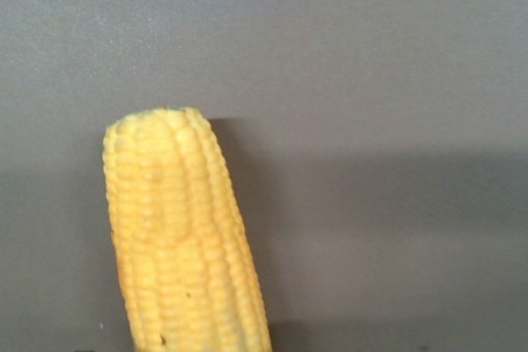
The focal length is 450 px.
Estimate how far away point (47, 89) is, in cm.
17.5
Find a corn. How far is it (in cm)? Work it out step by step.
Pixel: (186, 271)
Opposite edges: (127, 314), (258, 286)
Apparent size = sqrt((258 - 127)**2 + (314 - 286)**2) = 134 px
Physical size ~ 4.4 cm
Distance = focal length * physical size / apparent size = 450 * 4.4 / 134 = 14.8 cm
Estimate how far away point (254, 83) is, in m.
0.17
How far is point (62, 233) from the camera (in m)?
0.19
